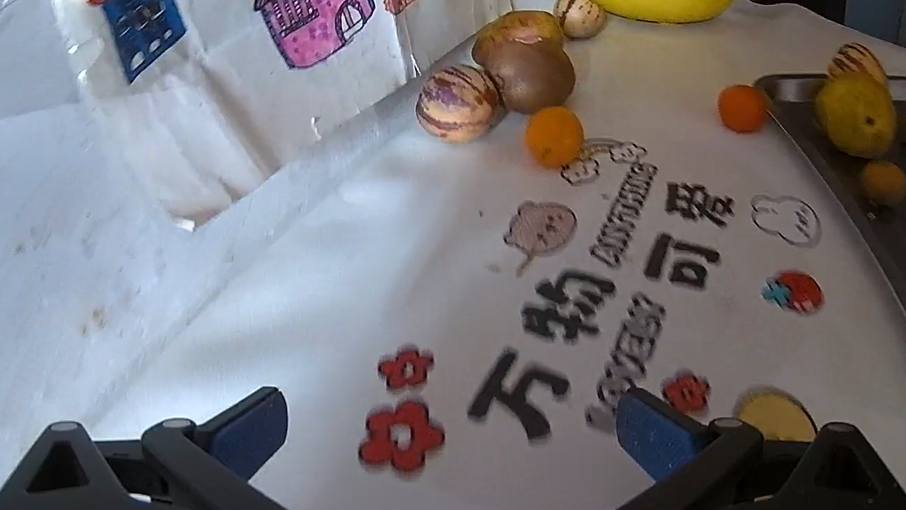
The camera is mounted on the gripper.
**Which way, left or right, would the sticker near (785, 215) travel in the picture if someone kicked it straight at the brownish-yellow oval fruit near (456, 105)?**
left

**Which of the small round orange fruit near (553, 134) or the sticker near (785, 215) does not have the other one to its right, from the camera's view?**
the sticker

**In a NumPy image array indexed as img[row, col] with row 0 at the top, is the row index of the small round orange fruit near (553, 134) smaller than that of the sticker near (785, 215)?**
yes

